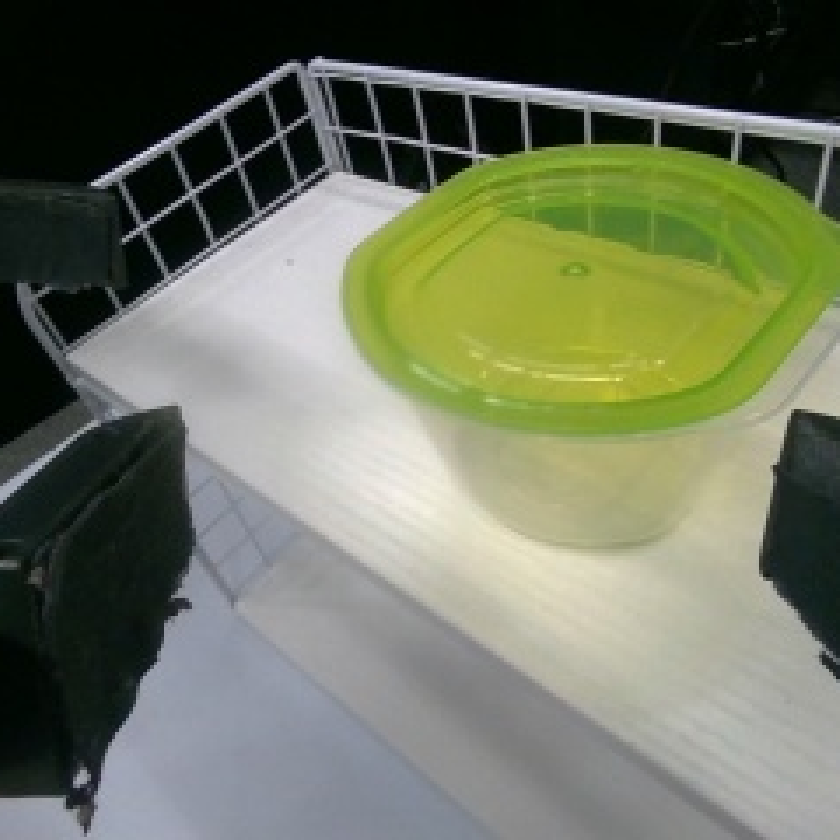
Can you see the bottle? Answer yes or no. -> no
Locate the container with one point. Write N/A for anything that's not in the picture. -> [600, 435]
